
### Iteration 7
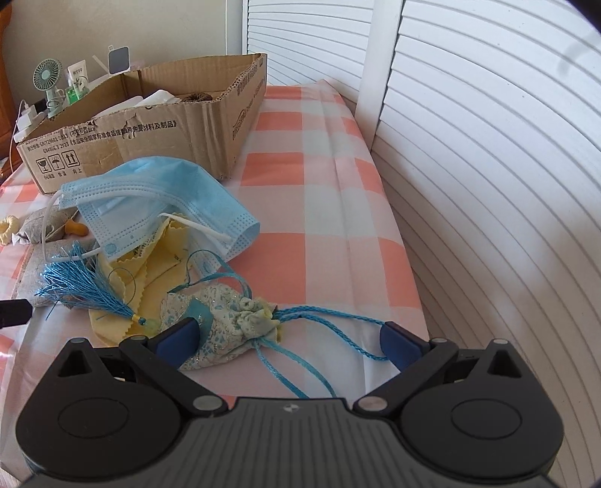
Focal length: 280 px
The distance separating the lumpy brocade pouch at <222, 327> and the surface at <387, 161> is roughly 316 mm.
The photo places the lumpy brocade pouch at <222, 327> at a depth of 134 mm.
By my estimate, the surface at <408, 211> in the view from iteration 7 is 342 mm from the camera.

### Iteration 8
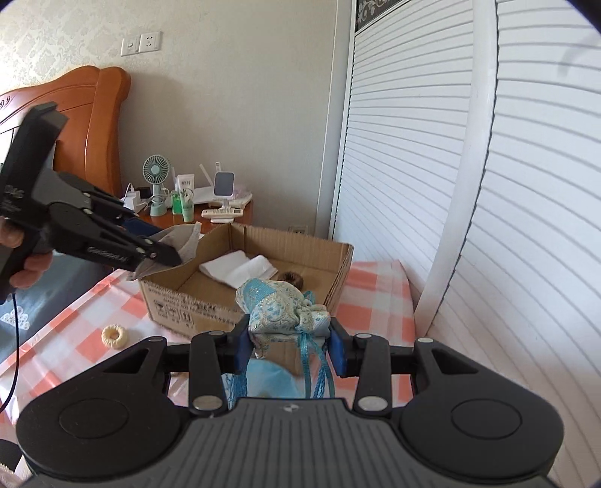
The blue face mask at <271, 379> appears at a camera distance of 264 mm.

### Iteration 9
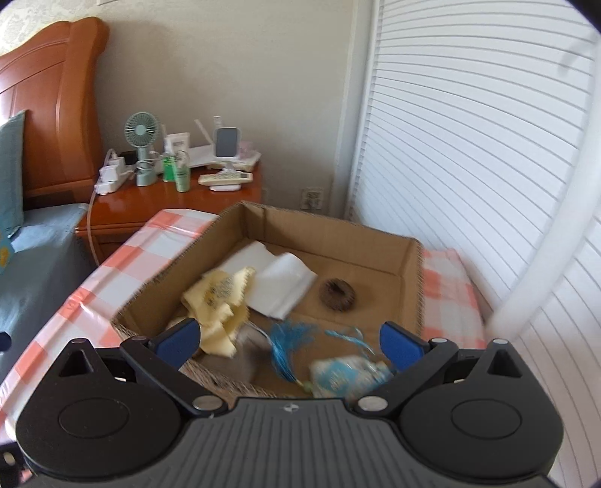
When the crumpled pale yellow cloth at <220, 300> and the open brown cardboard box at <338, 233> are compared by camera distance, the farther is the open brown cardboard box.
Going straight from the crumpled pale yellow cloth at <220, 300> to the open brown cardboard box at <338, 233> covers 176 mm.
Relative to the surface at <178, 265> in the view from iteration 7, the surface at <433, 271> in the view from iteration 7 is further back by 152 mm.

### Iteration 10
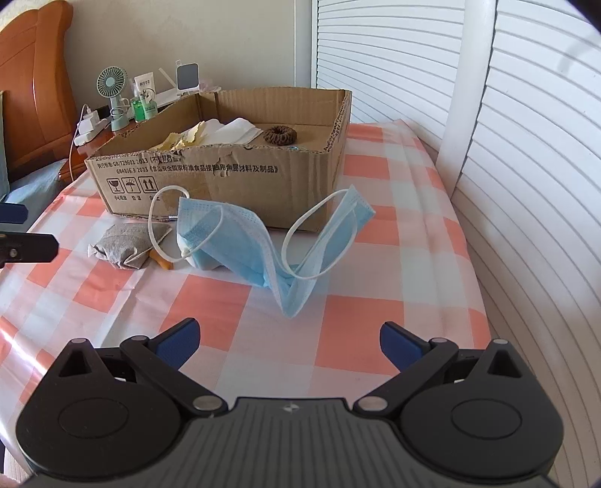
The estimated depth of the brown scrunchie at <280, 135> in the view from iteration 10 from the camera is 329 mm.

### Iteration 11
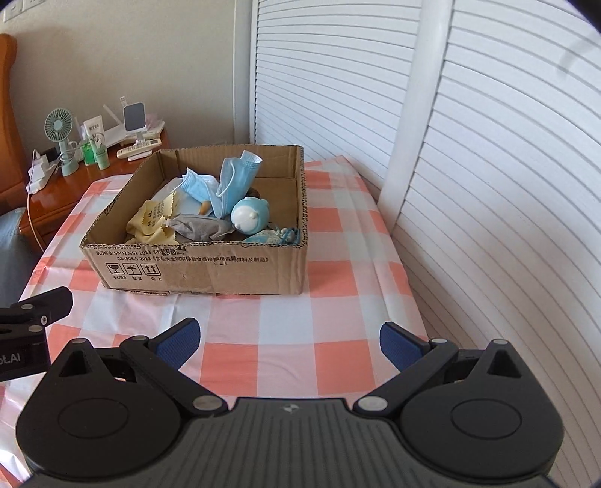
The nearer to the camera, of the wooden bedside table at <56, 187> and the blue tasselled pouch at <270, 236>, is the blue tasselled pouch.
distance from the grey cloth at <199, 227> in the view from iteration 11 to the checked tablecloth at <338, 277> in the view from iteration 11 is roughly 175 mm
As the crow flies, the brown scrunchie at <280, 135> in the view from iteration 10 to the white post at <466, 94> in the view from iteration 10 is 246 mm.
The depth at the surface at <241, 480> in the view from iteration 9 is 38 mm.
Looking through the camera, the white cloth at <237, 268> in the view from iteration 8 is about 476 mm away.
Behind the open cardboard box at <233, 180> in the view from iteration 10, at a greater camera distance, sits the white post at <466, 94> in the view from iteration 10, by 40 mm.
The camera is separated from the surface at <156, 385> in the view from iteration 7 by 66 mm.
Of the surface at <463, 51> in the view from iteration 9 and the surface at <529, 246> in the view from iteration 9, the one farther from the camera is the surface at <463, 51> in the view from iteration 9.
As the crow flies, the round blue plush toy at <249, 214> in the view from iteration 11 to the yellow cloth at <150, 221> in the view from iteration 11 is 147 mm.
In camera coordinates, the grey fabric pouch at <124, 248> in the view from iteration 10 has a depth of 209 mm.
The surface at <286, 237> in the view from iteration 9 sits 395 mm from the camera.
